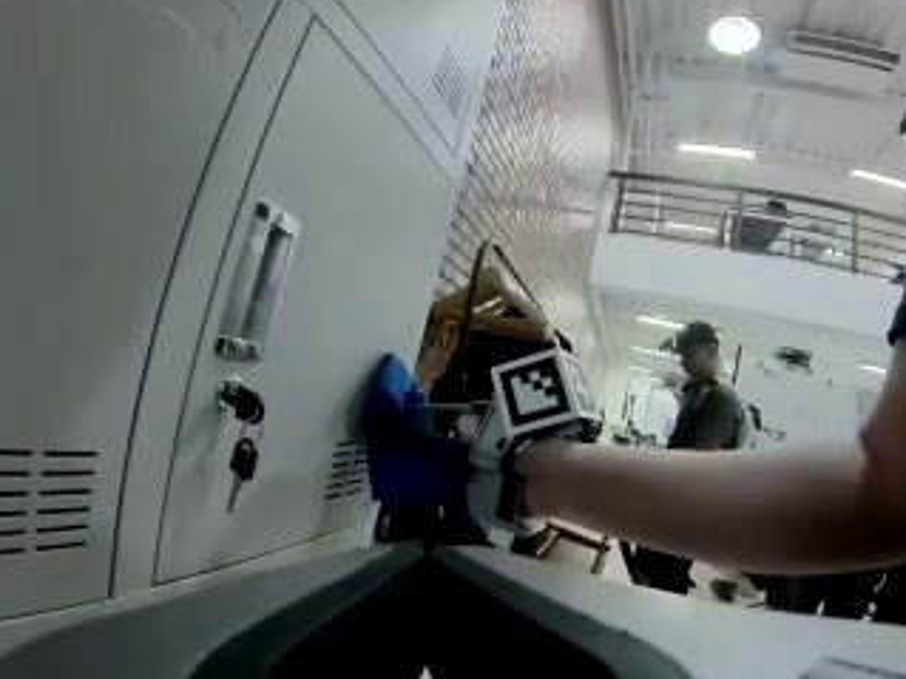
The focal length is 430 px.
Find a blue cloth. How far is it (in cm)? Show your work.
Position in the image: (413, 464)
Endpoints: (413, 376), (413, 504)
Span in pixels = 504 − 376 = 128 px
Real span ≈ 13.3 cm
Distance = focal length × real span / span in pixels = 430 × 13.3 / 128 = 44.7 cm
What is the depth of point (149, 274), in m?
0.212
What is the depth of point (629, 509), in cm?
32.8
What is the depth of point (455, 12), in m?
0.441
